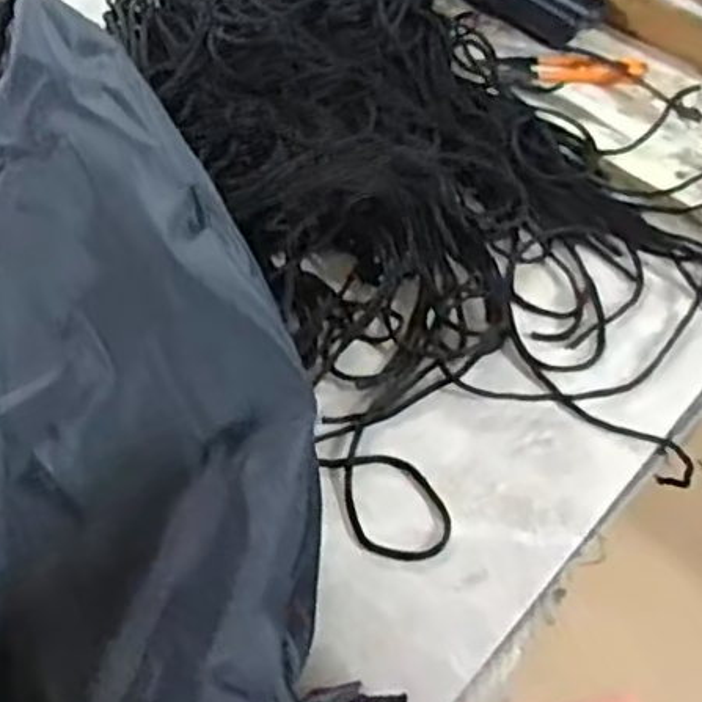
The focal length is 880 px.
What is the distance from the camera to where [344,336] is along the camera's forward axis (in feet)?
1.661

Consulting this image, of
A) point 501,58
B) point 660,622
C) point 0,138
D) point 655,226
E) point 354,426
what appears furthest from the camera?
point 660,622

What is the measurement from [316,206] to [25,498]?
235 millimetres

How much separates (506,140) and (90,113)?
0.853 feet

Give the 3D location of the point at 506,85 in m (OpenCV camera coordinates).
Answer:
(0.101, -0.176, 0.585)

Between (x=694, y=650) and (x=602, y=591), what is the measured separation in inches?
4.62

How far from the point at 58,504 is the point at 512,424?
0.235m

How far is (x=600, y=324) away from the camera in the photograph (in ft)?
1.681

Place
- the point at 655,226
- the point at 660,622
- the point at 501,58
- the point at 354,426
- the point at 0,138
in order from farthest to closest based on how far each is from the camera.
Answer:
the point at 660,622
the point at 501,58
the point at 655,226
the point at 354,426
the point at 0,138

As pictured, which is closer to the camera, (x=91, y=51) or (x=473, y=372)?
(x=91, y=51)

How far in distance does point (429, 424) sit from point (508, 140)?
0.193 metres

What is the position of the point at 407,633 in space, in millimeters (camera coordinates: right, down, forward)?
(25, 130, 425)

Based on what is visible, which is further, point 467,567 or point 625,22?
point 625,22

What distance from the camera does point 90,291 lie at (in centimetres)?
38.2

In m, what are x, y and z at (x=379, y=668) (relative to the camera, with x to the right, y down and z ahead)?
(0.011, 0.143, 0.417)

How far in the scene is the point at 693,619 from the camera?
3.750ft

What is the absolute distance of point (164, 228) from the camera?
395 mm

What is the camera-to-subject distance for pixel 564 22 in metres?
0.611

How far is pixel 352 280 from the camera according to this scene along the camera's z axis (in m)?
0.521

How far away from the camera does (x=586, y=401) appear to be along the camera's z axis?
0.491 metres

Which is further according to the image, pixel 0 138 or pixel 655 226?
pixel 655 226

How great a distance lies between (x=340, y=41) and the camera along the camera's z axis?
1.814 ft
